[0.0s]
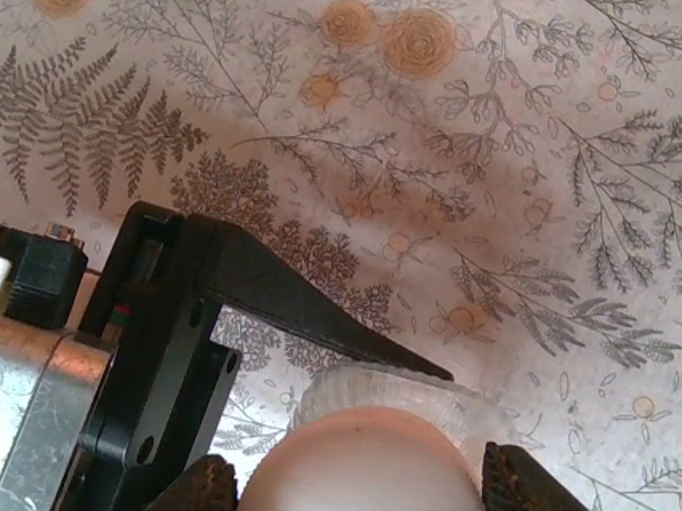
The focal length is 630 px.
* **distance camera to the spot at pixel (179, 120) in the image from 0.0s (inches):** 13.4
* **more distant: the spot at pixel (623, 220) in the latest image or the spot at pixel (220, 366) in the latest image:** spot at pixel (623, 220) in the latest image
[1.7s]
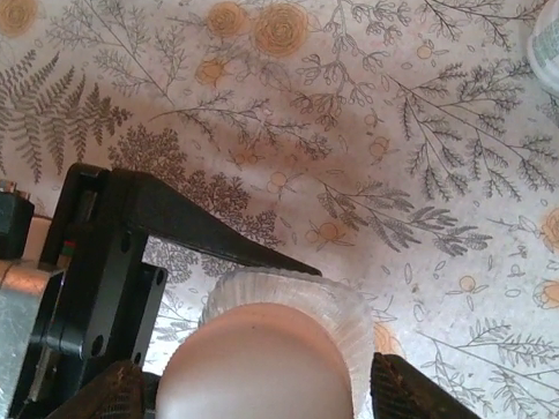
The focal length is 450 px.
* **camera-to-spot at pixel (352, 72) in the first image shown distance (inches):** 12.9
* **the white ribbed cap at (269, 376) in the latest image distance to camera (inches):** 3.3
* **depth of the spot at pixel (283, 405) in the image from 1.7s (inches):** 3.2
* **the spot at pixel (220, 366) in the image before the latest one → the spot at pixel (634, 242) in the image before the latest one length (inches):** 7.8
